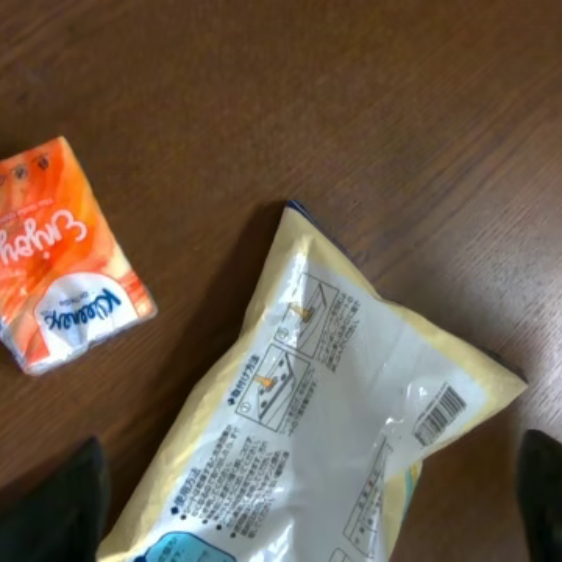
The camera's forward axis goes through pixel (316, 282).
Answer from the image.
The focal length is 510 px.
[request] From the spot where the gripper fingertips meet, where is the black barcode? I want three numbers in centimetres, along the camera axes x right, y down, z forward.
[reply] (5.4, 1.6, 10.8)
